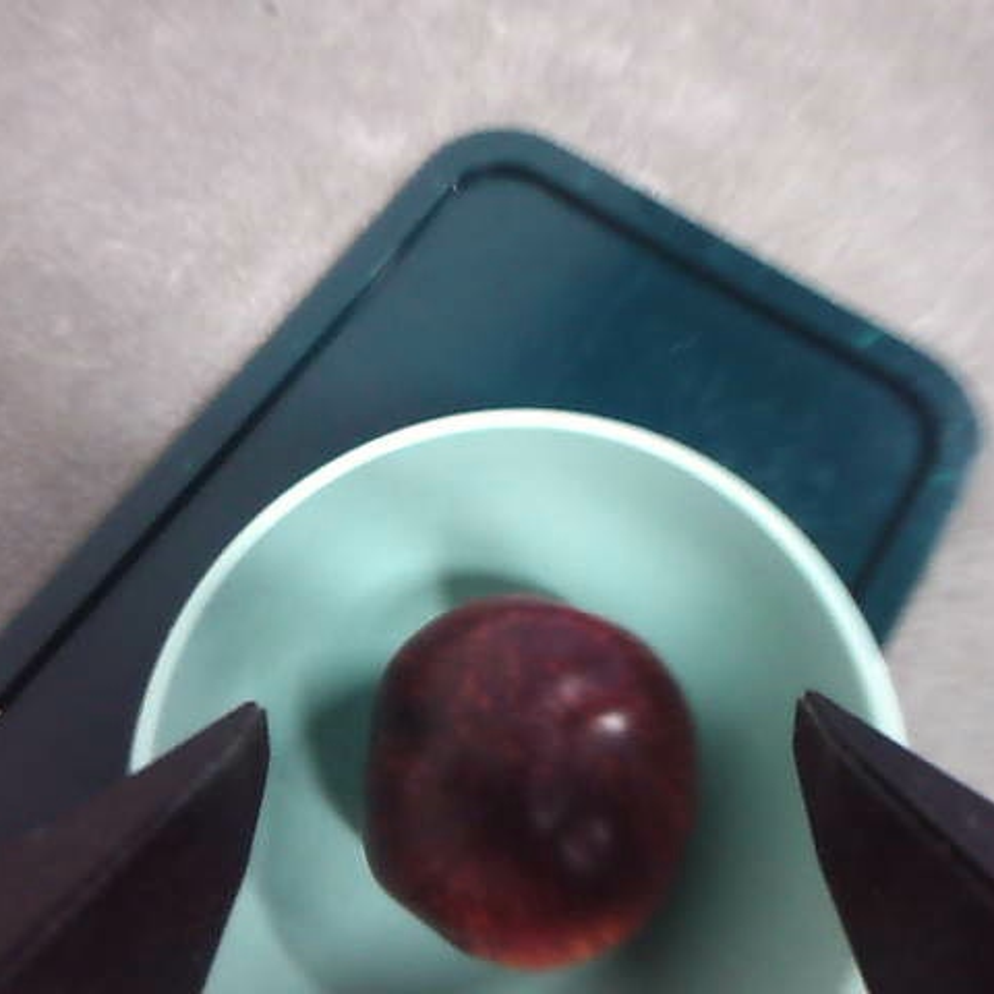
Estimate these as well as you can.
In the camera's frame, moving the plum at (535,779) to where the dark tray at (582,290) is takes 1.3 cm right, 9.9 cm up and 10.3 cm forward.
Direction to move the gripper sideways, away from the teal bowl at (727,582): left.
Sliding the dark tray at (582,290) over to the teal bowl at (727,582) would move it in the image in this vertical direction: down.
